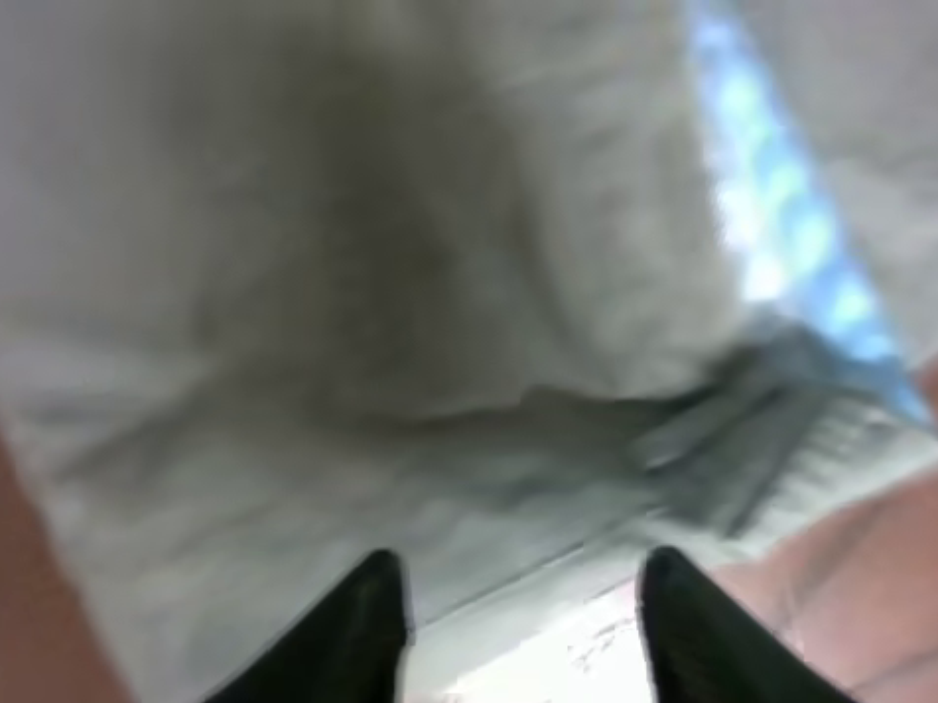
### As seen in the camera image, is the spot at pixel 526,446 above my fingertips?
Yes.

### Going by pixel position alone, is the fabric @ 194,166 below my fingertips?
No.

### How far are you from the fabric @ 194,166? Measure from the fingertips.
0.172m.

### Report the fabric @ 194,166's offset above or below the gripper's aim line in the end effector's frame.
Up: 0.038m.

